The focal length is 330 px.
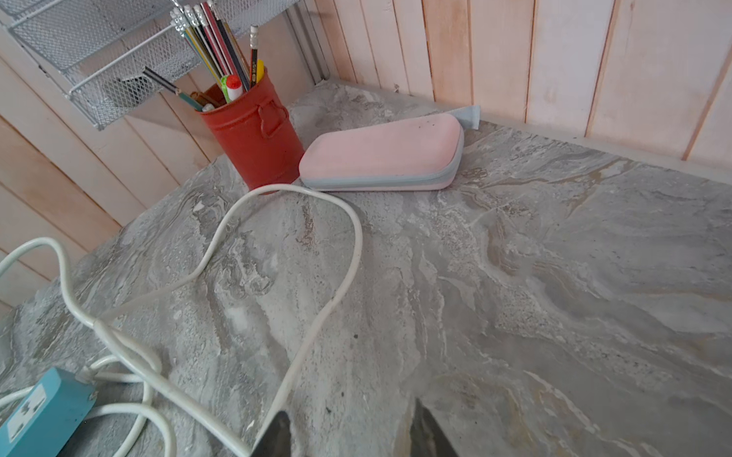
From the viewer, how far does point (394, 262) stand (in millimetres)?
292

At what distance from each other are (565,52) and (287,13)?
0.455 meters

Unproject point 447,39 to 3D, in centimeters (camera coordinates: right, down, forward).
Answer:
(9.6, -21.0, 40.5)

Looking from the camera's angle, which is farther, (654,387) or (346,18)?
(346,18)

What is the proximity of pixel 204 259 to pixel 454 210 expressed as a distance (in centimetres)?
28.0

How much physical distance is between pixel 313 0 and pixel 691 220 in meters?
0.577

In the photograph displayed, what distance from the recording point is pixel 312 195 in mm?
387

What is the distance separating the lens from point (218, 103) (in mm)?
382

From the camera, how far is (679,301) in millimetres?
203

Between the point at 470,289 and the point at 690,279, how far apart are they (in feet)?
0.423

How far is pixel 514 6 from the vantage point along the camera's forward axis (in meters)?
0.327

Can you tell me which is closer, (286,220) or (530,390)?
(530,390)

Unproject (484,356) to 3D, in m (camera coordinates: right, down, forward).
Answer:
(0.078, 0.079, 0.217)

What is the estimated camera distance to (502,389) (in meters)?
0.201

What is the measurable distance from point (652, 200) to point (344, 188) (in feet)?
0.858

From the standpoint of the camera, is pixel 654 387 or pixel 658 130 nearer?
pixel 654 387

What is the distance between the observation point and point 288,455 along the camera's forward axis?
8.5cm

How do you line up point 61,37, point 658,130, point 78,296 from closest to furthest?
point 658,130
point 61,37
point 78,296

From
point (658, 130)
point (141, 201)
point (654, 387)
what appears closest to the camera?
point (654, 387)

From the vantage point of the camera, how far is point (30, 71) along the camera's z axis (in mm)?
433

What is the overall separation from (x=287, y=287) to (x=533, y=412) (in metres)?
0.217

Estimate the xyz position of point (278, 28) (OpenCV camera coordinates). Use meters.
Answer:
(-0.152, -0.320, 0.575)

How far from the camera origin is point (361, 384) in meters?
0.231
